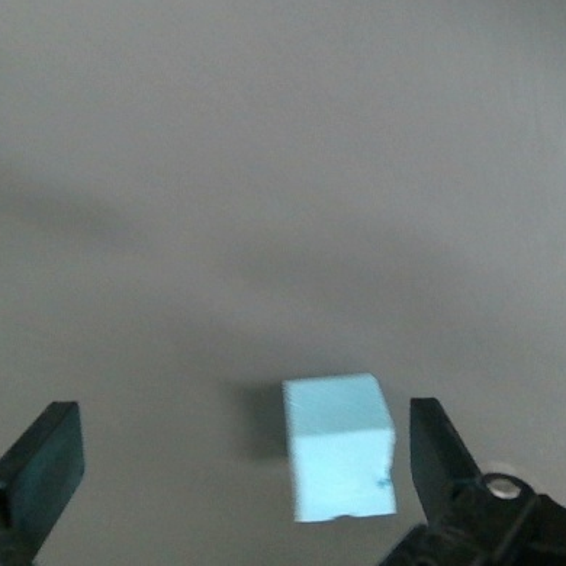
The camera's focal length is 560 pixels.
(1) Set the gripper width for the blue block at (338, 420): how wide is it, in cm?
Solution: Close to 6.0 cm.
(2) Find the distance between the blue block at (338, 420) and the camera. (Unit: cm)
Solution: 32.5 cm.
